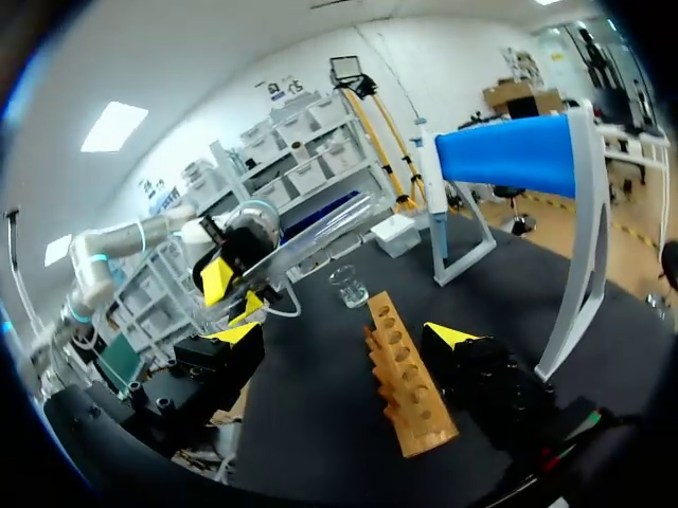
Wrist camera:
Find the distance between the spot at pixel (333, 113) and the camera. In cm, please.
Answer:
Looks like 162.8 cm.
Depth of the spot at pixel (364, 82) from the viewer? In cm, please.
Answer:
It's 156.2 cm away.
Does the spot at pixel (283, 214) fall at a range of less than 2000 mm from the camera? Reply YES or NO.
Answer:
NO
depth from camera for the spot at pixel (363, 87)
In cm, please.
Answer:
164.4 cm from the camera.
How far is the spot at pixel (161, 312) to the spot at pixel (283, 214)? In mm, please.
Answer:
My estimate is 2312 mm.
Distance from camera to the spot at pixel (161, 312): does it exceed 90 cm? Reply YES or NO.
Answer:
YES
